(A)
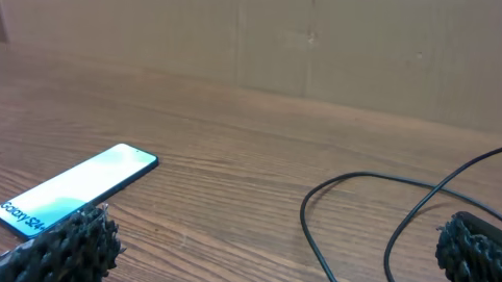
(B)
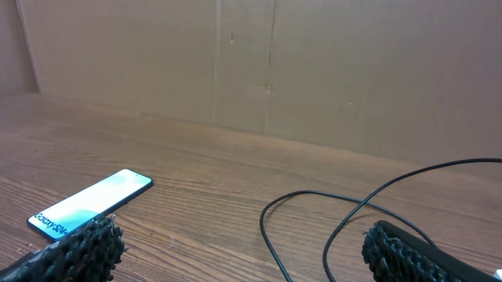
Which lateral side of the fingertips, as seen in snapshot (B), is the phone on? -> Left.
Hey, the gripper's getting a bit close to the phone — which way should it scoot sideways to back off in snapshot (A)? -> Right.
